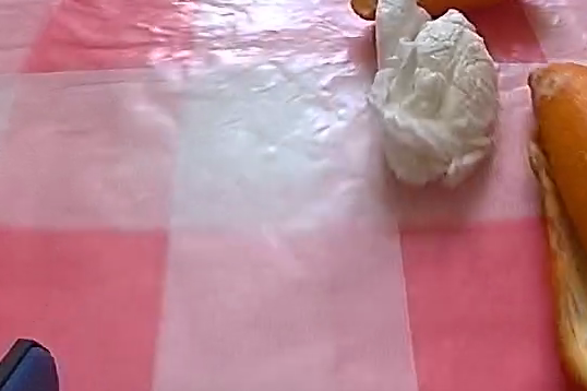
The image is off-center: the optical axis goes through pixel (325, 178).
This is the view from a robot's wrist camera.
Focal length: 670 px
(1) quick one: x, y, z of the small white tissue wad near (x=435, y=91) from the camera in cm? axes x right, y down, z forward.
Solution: [2.9, -1.6, 16.9]
